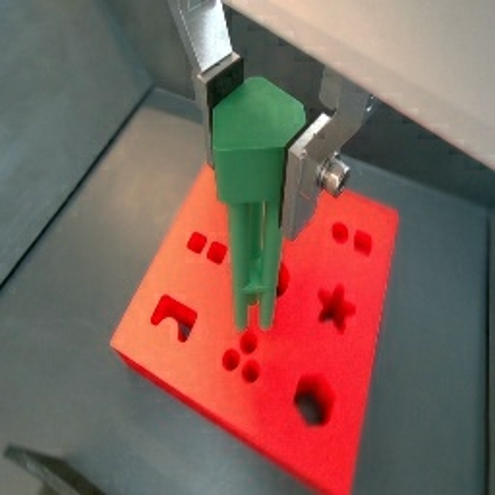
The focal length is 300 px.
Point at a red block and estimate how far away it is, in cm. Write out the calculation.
Pixel: (296, 391)
Endpoints: (130, 306), (374, 348)
Size in the image = √((374 − 130)² + (348 − 306)²) = 248 px
True size ≈ 23.4 cm
Distance from the camera = focal length × true size / size in the image = 300 × 23.4 / 248 = 28.3 cm
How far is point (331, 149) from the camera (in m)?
0.10
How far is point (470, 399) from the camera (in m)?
0.30
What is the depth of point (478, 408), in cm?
29.6
